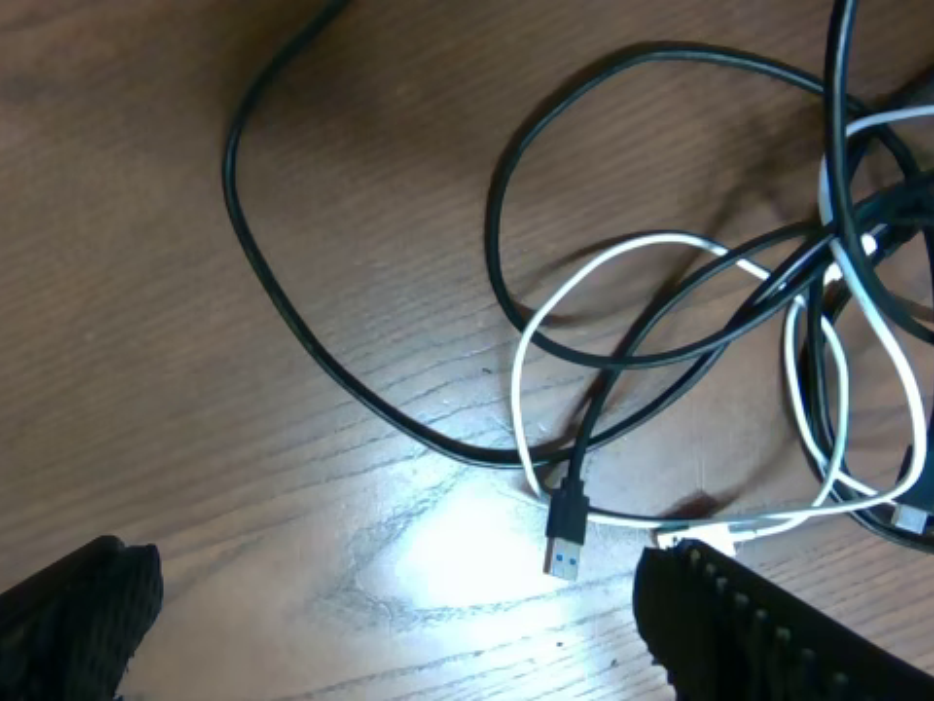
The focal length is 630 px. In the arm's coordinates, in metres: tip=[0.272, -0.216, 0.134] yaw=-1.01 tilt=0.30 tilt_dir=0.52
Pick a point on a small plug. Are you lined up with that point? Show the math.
Small plug: at (567, 507)
Where the gripper would land: (394, 382)
Error right in the picture ≈ 0.061 m
Error up in the picture ≈ -0.041 m
Picture right, in the arm's axes = (cos(yaw), sin(yaw)) = (cos(-1.01), sin(-1.01)) = (0.532, -0.847)
Picture up, in the arm's axes = (-sin(yaw), cos(yaw)) = (0.847, 0.532)
Move = error right * picture right + error up * picture up = 0.061 * (0.532, -0.847) + (-0.041) * (0.847, 0.532) = (-0.002, -0.073) m
Goal = tip + move = (0.272, -0.216) + (-0.002, -0.073) = (0.270, -0.289) m
Length of the move = sqrt((-0.002)^2 + (-0.073)^2) = 0.073 m
Lined up (within 0.02 m)? 0.073 >= 0.02, so no
